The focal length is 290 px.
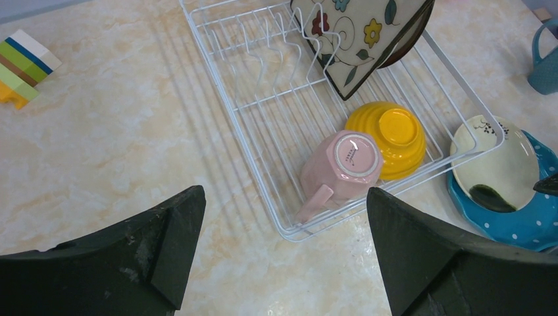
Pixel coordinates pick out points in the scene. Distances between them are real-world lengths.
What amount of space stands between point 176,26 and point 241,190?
1.048 feet

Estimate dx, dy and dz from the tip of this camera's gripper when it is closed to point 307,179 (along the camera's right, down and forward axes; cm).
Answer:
(3.1, 0.8, 21.9)

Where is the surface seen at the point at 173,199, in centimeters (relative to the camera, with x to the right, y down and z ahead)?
(-4.7, 1.8, 12.2)

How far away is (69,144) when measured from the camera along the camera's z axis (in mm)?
417

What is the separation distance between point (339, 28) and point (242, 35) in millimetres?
179

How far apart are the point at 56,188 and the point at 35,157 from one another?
6.0cm

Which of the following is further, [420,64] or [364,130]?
[420,64]

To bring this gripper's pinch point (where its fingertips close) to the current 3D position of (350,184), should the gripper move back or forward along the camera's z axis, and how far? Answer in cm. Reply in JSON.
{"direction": "forward", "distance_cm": 14.8}

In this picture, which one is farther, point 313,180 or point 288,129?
point 288,129

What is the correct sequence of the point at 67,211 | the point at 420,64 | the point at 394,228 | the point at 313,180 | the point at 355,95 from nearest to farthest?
the point at 394,228, the point at 313,180, the point at 67,211, the point at 355,95, the point at 420,64

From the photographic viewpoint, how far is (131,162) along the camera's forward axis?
0.415 metres

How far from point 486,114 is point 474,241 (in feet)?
1.564

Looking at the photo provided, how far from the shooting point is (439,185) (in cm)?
44.3

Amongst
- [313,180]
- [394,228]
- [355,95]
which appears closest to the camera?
[394,228]

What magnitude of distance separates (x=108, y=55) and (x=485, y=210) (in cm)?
64.7

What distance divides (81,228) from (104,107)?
7.25 inches

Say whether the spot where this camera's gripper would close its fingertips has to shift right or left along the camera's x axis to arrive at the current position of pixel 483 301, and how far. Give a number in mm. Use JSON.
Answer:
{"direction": "right", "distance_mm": 44}

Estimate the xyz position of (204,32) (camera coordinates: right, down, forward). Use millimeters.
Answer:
(-139, -222, 501)

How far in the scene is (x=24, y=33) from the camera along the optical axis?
0.435m

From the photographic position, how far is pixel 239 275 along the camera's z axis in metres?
0.378

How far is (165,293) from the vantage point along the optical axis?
0.101 metres

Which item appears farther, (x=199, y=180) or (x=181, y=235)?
(x=199, y=180)

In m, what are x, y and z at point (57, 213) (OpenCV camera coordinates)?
(-0.309, 0.076, 0.385)

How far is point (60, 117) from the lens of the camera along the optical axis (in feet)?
1.408

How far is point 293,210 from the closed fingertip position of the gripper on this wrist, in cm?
27.0

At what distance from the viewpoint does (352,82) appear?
420mm

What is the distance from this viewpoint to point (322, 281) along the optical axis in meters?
0.385
